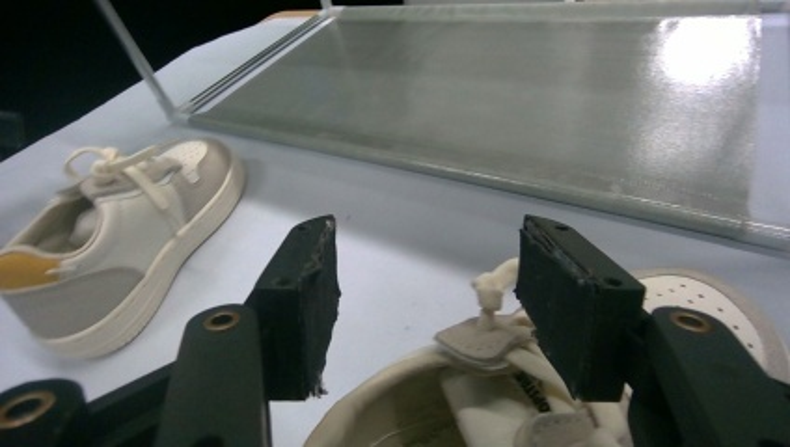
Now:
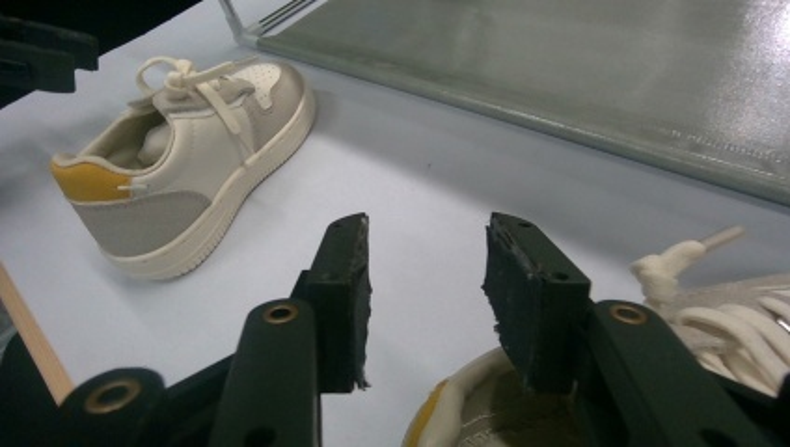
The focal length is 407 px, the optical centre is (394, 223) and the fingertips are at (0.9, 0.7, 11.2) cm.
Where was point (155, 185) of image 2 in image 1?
[85, 265]
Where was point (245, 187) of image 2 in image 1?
[178, 256]
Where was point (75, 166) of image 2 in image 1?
[3, 257]
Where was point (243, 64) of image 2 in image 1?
[168, 145]
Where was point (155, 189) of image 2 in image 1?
[85, 268]
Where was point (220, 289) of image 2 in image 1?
[158, 357]
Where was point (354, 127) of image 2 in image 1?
[283, 190]
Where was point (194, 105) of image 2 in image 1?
[121, 187]
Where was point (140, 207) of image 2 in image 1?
[71, 288]
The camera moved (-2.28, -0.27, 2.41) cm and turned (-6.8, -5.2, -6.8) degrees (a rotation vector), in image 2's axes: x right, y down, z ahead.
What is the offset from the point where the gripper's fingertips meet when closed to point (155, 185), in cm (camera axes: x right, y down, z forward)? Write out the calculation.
Same point in image 1: (85, 265)
Lens distortion: small, but the shift is too small to rely on once the turn is undone
Estimated depth ≈ 18.6 cm
Right of the camera = (x - centre x) · depth / focal length = (155 - 394) · 18.6 / 407 = -10.9 cm
Down from the camera = (y - centre y) · depth / focal length = (185 - 223) · 18.6 / 407 = -1.7 cm
Offset = (right, down, depth) - fingertips = (-10.9, -1.7, 18.6) - (0.9, 0.7, 11.2) = (-11.8, -2.4, 7.4) cm
Is that point where the fingertips would close? no
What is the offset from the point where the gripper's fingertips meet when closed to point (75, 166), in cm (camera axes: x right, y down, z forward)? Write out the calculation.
Same point in image 1: (3, 257)
Lens distortion: small
Corrected for the turn = (3, 257) rotated by (6.8, 5.2, 6.8) degrees = (69, 167)
Parallax in x = 69 - 75 = -6 px, too small to triangulate
Estimated depth ≈ 17.5 cm
Right of the camera ≈ -13.9 cm
Down from the camera ≈ -2.5 cm
Offset = (right, down, depth) - fingertips = (-13.9, -2.5, 17.5) - (0.9, 0.7, 11.2) = (-14.8, -3.2, 6.3) cm
Is that point where the fingertips would close? no
